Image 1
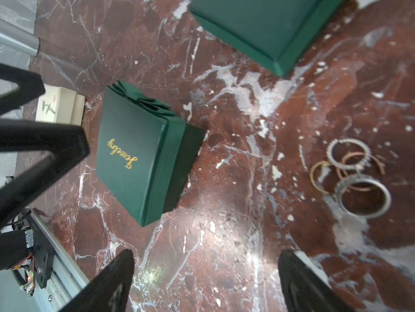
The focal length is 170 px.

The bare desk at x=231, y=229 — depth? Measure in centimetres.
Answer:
14.2 cm
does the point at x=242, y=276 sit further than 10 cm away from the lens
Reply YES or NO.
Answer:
YES
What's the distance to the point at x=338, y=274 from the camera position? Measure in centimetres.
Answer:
10.5 cm
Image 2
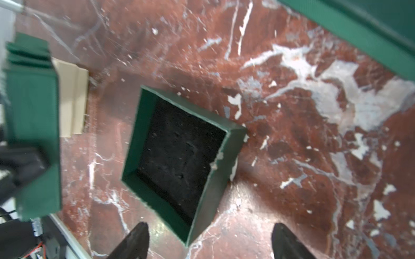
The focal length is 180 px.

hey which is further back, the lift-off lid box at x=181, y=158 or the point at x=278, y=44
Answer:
The lift-off lid box at x=181, y=158
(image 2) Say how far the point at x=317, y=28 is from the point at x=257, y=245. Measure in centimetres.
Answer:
13.7 cm
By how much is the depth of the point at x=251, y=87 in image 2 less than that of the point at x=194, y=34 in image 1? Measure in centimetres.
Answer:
5.0 cm
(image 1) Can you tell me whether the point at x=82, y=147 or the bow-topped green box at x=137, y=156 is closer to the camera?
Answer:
The point at x=82, y=147
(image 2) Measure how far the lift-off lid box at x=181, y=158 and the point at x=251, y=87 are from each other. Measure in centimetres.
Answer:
7.3 cm
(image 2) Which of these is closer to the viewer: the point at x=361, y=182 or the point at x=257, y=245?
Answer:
The point at x=361, y=182
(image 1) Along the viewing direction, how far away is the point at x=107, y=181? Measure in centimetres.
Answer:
16.3 cm
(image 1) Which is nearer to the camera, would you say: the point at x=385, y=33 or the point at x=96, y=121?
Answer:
The point at x=385, y=33
